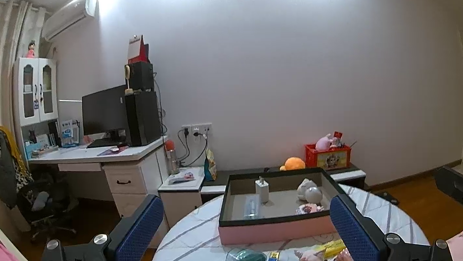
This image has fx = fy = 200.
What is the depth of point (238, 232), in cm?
34.6
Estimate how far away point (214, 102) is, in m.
1.482
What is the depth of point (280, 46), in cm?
140.1
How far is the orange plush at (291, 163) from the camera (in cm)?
138.0
